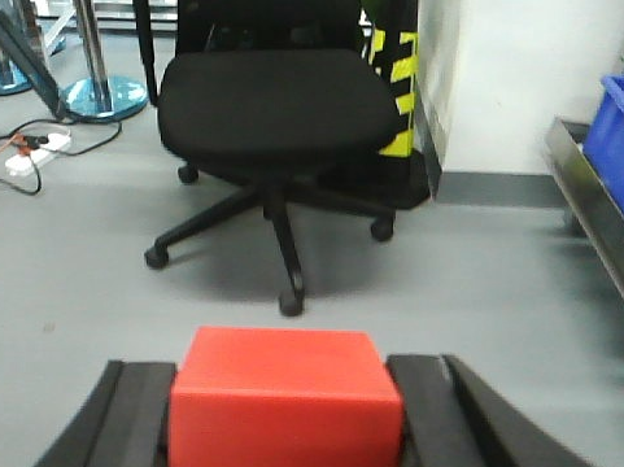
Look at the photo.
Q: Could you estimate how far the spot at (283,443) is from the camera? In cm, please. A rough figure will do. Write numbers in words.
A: nine centimetres
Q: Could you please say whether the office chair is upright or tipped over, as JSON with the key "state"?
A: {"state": "upright"}
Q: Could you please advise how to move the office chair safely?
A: Push it slowly on its casters, keeping them clear of any cables on the floor.
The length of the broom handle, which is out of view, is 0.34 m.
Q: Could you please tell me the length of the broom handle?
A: 0.34 m.
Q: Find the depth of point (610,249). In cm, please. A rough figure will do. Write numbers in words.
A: one hundred thirty-three centimetres
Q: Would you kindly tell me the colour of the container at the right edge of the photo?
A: Blue.
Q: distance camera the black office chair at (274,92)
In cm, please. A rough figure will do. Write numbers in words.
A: one hundred thirty-nine centimetres
